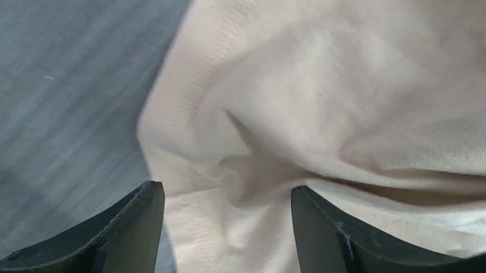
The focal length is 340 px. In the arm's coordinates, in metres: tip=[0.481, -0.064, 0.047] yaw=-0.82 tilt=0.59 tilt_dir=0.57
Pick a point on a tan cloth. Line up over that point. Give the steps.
Tan cloth: at (341, 66)
Going straight down, the gripper lands at: (220, 170)
Gap right in the image ≈ 0.056 m
Gap up in the image ≈ 0.051 m
Image right, in the arm's axes = (cos(yaw), sin(yaw)) = (cos(-0.82), sin(-0.82)) = (0.682, -0.731)
Image up, in the arm's axes = (-sin(yaw), cos(yaw)) = (0.731, 0.682)
Move = gap right · image right + gap up · image up = 0.056 · (0.682, -0.731) + 0.051 · (0.731, 0.682) = (0.075, -0.006) m
Target = tip + move = (0.481, -0.064) + (0.075, -0.006) = (0.556, -0.070) m
Distance to move = √(0.075² + (-0.006)²) = 0.075 m
Lined up before moving (within 0.02 m)? 0.075 ≥ 0.02, so no
